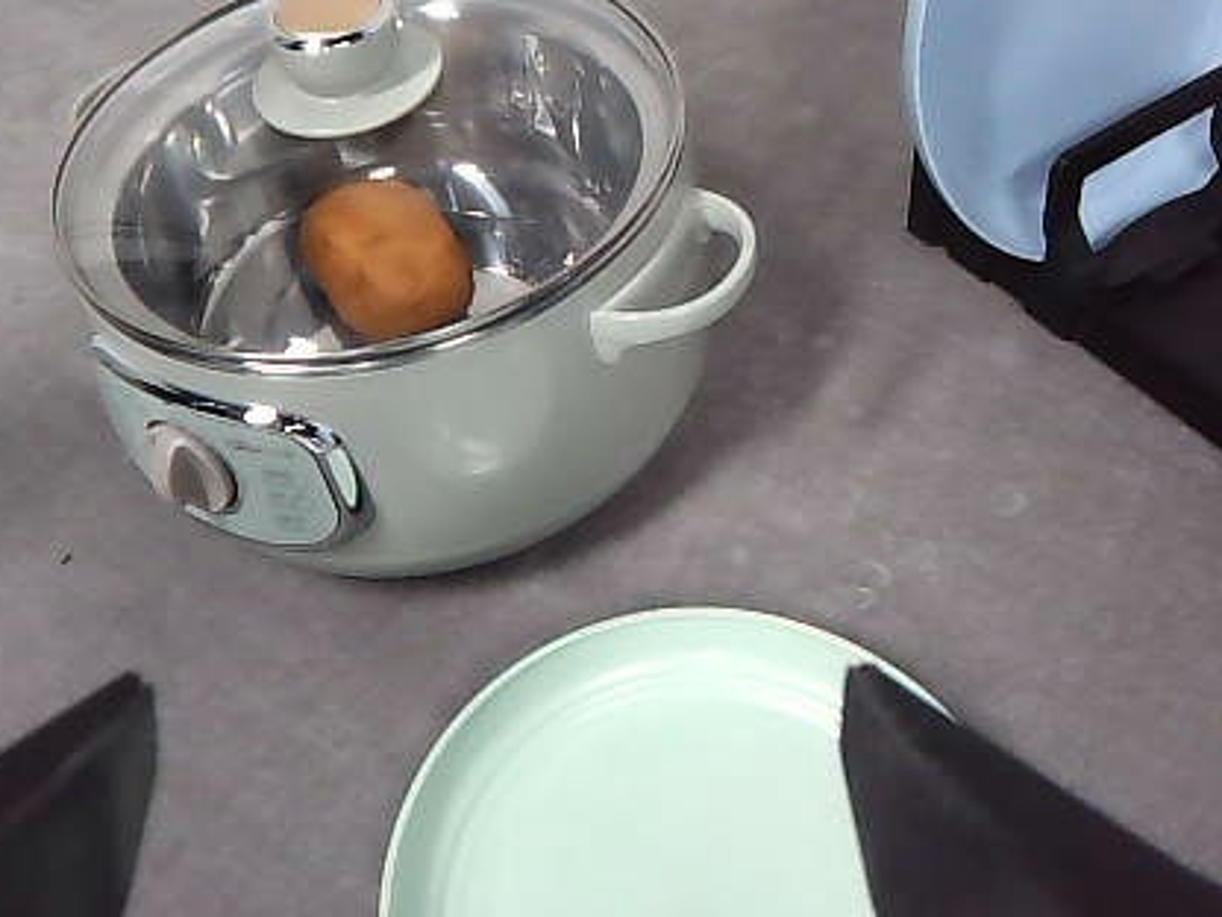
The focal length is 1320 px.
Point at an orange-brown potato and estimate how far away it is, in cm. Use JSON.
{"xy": [386, 254], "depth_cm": 51.6}
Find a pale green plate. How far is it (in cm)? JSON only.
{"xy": [627, 906], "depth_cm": 42.2}
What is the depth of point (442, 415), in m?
0.441
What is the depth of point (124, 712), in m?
0.115
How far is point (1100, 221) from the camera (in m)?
0.566
